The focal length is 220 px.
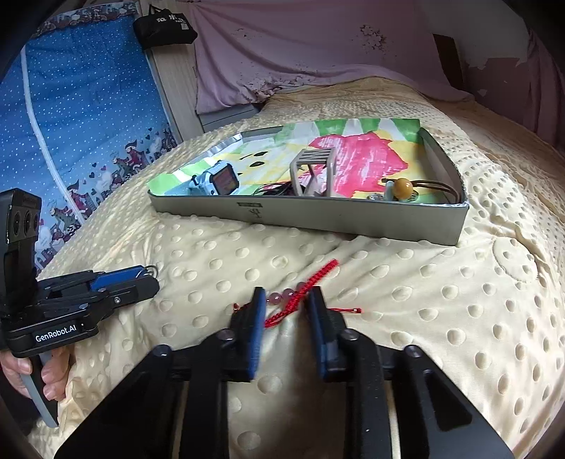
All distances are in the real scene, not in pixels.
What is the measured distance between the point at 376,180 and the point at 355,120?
169 millimetres

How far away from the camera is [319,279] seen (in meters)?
0.13

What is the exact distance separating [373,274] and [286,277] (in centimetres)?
5.5

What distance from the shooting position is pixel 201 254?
16.7 centimetres

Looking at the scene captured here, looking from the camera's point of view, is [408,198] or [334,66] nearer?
[408,198]

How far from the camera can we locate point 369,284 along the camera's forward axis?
0.373ft

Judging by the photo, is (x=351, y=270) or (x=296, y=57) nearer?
(x=351, y=270)

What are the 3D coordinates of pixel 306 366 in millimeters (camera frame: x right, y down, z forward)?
(10, 60, 88)

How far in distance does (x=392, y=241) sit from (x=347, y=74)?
120.9 centimetres

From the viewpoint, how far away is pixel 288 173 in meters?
0.26

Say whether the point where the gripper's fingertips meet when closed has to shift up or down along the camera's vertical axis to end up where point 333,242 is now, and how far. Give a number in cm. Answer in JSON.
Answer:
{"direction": "up", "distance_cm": 3.4}

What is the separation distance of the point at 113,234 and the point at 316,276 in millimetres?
303

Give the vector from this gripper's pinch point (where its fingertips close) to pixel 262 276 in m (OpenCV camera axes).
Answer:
(-0.016, -0.010, 0.017)

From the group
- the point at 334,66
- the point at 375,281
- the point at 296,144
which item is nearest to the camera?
the point at 375,281

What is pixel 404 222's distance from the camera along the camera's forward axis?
12.8cm

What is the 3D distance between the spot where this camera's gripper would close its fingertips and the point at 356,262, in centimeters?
4.9

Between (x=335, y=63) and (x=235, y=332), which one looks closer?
(x=235, y=332)

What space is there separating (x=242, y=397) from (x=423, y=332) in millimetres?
93

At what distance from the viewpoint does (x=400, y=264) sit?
11.7cm

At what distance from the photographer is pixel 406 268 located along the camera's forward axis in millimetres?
114

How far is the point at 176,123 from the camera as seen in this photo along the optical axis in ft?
3.71

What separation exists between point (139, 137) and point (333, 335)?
118.8 centimetres

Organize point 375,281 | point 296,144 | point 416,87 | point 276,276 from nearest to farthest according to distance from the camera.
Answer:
point 375,281
point 276,276
point 296,144
point 416,87

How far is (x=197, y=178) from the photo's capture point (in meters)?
0.26

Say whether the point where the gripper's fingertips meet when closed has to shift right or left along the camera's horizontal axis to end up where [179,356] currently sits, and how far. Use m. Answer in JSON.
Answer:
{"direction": "left", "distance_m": 0.042}

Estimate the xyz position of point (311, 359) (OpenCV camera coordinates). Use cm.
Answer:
(1.3, 5.7, 9.0)

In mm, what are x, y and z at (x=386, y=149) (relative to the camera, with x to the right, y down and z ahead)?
(148, -129, 270)
